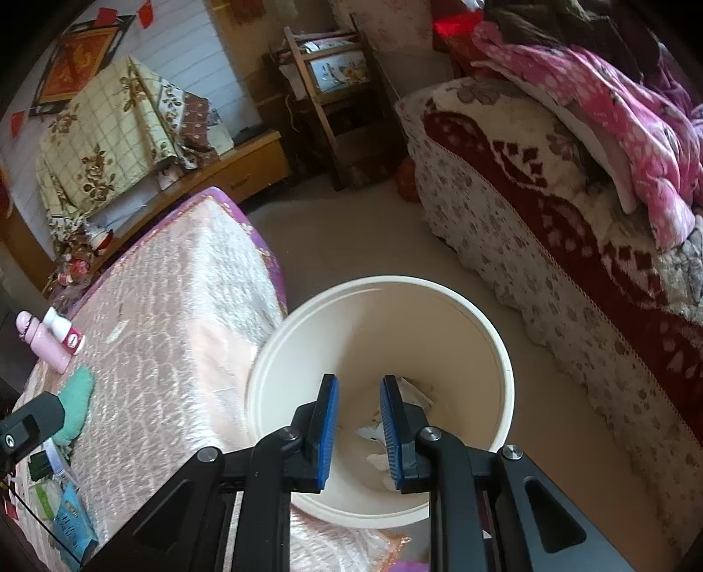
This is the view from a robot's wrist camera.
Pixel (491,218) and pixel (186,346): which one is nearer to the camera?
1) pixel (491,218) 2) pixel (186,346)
2
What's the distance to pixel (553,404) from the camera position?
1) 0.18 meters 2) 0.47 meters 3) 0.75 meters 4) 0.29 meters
2
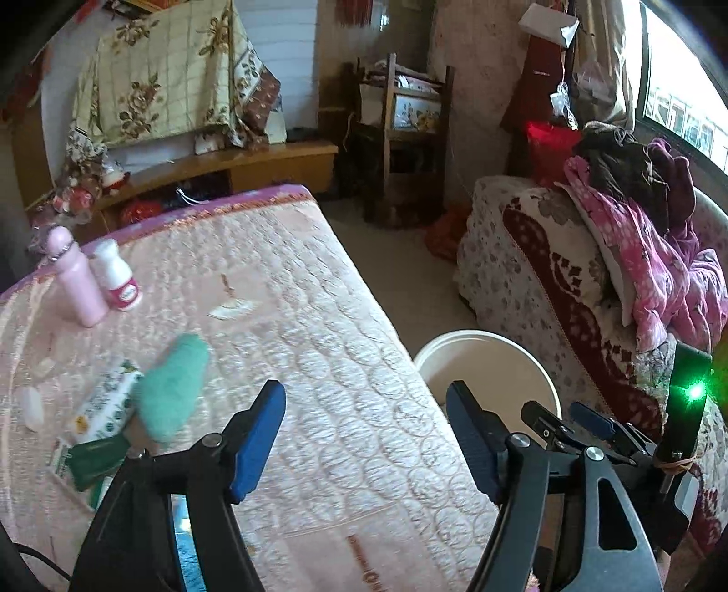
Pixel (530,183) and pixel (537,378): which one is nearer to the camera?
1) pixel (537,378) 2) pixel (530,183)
1
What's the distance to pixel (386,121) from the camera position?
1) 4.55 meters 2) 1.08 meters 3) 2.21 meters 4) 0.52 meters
2
